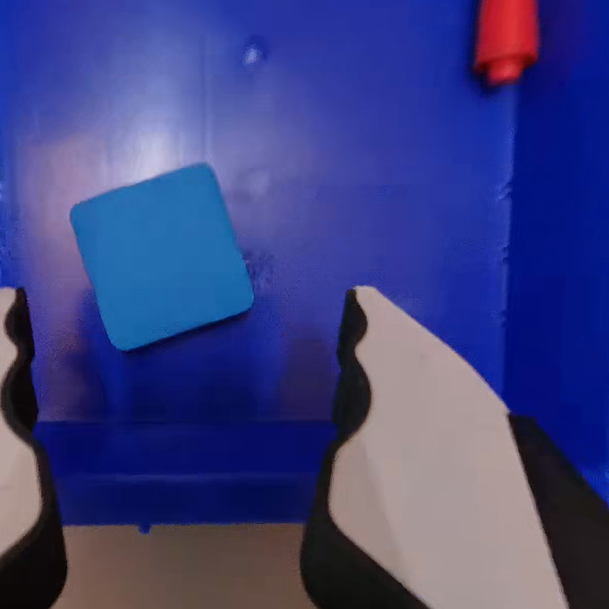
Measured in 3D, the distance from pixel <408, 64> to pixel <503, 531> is 180 millimeters.
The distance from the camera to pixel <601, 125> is 191 millimeters.
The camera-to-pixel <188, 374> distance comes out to 201 millimeters.
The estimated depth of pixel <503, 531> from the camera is 76 millimeters.
